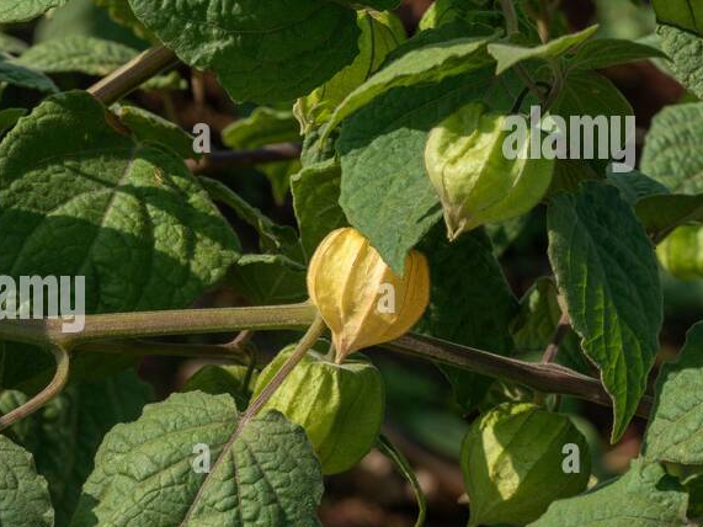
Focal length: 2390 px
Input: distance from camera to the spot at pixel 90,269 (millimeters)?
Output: 610mm.
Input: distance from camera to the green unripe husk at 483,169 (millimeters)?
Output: 525mm.
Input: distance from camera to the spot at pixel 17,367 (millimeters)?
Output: 655mm.
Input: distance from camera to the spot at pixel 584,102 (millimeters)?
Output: 574mm.
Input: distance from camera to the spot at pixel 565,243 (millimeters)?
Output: 544mm.
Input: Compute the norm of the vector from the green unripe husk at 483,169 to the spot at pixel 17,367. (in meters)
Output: 0.171m.
